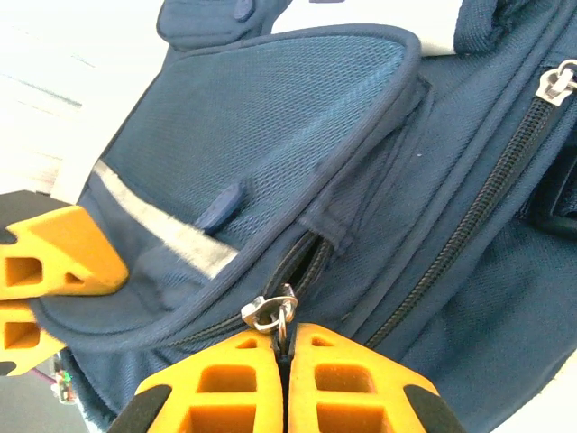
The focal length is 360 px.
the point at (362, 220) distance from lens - 9.7 cm
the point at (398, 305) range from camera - 10.1 cm
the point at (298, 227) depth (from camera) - 8.6 cm
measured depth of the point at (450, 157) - 10.0 cm
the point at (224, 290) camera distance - 8.7 cm
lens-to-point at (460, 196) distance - 10.0 cm
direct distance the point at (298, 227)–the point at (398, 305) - 4.0 cm
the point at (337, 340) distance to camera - 8.1 cm
